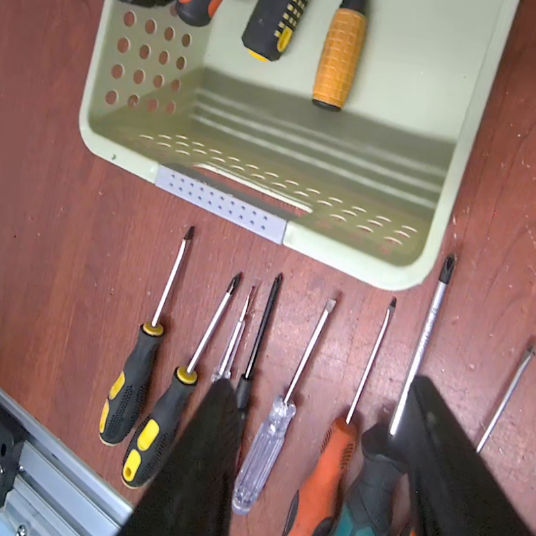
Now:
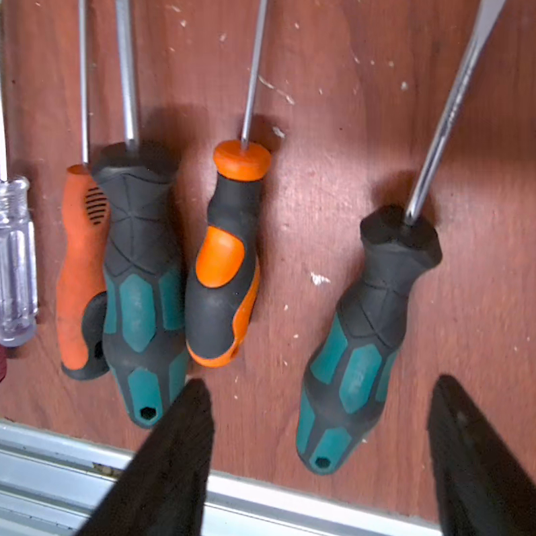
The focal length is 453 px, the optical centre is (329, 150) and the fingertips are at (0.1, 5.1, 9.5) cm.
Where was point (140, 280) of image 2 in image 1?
[371, 533]
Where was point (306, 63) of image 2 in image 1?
[520, 437]
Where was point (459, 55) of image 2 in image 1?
out of view
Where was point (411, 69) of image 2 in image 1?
out of view
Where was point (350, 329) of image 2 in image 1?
out of view
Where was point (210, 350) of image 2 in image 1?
out of view
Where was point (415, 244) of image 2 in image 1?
out of view
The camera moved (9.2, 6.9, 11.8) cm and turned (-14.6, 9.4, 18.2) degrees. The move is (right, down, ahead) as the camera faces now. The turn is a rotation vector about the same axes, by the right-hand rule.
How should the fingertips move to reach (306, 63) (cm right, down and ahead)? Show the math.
In image 1: (520, 437)
Lens distortion: small, but non-square pixels can throw off triangulation
Estimated depth ≈ 15.2 cm
Right of the camera ≈ -0.8 cm
Down from the camera ≈ -2.7 cm
From the fingertips = (right, down, depth) − fingertips = (-0.8, -2.7, 15.2) − (0.1, 5.1, 9.5) = (-0.9, -7.8, 5.7) cm
Between the fingers? no
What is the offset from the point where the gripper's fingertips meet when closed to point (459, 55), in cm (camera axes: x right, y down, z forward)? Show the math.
In image 1: out of view, so can't triangulate
Estimated depth ≈ 14.1 cm
Right of the camera ≈ 4.0 cm
Down from the camera ≈ -2.7 cm
From the fingertips = (right, down, depth) − fingertips = (4.0, -2.7, 14.1) − (0.1, 5.1, 9.5) = (3.9, -7.8, 4.6) cm
Between the fingers? no
